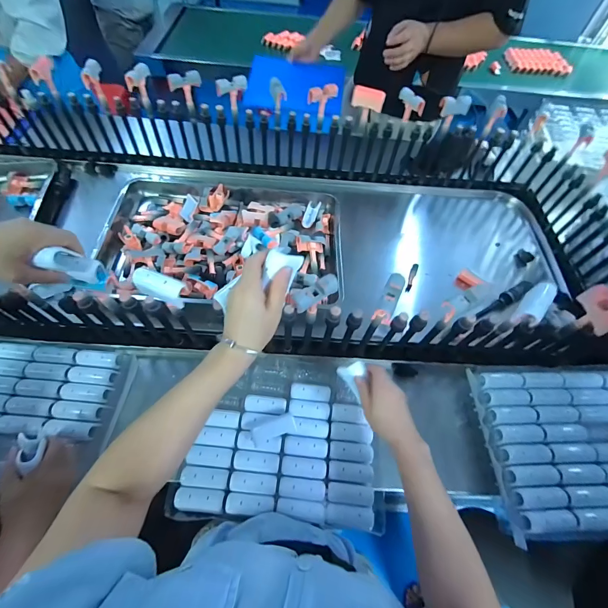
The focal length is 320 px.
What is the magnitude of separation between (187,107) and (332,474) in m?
0.92

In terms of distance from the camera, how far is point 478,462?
0.59 meters

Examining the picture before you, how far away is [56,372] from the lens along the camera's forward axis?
1.927 feet

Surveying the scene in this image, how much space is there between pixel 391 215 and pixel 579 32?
1.93 m

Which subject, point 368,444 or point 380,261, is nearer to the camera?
point 368,444

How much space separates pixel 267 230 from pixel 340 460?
22.16 inches

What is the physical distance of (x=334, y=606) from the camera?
24.8cm

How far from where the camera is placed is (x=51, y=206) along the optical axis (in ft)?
2.75

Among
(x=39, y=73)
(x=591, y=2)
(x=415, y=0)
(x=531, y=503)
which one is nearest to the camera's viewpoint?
(x=531, y=503)

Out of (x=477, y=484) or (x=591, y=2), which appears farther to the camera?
(x=591, y=2)

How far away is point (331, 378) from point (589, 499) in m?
0.44

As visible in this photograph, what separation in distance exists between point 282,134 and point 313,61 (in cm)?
49.1

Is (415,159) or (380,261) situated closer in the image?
(415,159)

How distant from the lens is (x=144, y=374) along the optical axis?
0.64 metres

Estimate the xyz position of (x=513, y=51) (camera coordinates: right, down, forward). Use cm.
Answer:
(109.6, -132.5, 165.5)

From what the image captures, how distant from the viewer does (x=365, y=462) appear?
544 mm

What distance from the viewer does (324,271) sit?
80.4 centimetres

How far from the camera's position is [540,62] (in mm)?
1598

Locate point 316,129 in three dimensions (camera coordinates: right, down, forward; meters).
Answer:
(0.034, -0.478, 0.865)

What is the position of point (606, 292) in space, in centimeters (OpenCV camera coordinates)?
(46.4, -1.8, 48.5)

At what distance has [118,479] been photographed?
0.31m

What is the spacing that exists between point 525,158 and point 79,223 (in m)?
1.37

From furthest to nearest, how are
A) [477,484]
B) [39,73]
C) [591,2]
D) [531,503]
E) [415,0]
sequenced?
[591,2]
[415,0]
[39,73]
[477,484]
[531,503]
